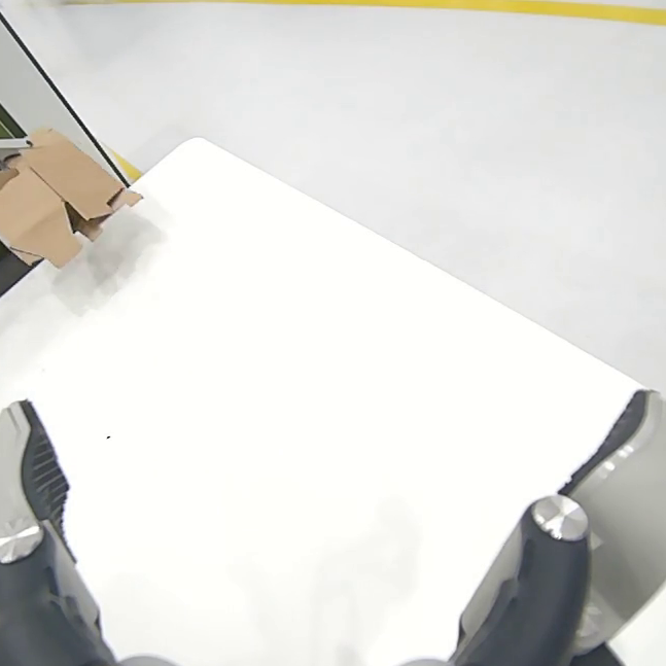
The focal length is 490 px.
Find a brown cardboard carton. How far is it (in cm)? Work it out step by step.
Position in the image: (51, 193)
Endpoints: (15, 156), (84, 235)
Span in the image = √((84 − 15)² + (235 − 156)²) = 105 px
True span ≈ 11.8 cm
Depth = focal length × true span ÷ span in the image = 490 × 11.8 ÷ 105 = 55.1 cm
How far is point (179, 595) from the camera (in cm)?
33.2
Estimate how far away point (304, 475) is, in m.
0.345
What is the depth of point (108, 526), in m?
0.390
